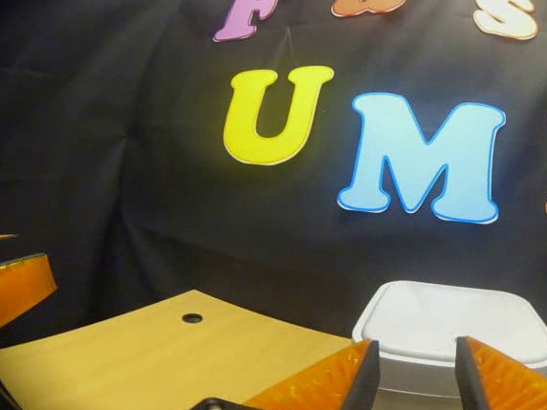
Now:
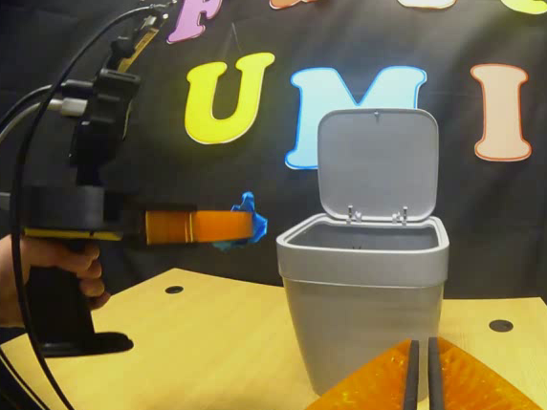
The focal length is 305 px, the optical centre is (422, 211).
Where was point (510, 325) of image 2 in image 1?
out of view
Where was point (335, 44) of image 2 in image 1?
[404, 67]
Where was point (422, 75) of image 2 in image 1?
[500, 116]
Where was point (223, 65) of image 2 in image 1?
[273, 74]
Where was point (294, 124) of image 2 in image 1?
[351, 157]
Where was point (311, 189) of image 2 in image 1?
[362, 234]
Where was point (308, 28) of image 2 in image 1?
[373, 44]
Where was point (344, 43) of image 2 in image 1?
[415, 67]
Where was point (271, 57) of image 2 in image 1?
[329, 73]
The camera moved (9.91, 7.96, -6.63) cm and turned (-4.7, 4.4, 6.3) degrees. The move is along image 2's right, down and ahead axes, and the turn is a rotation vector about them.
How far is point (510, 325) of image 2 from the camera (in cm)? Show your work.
Match in image 1: out of view, so can't triangulate
Depth by eye ≈ 62.9 cm
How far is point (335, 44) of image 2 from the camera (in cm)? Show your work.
Match in image 1: (404, 67)
Lens distortion: too large to triangulate
Depth by eye ≈ 68.7 cm
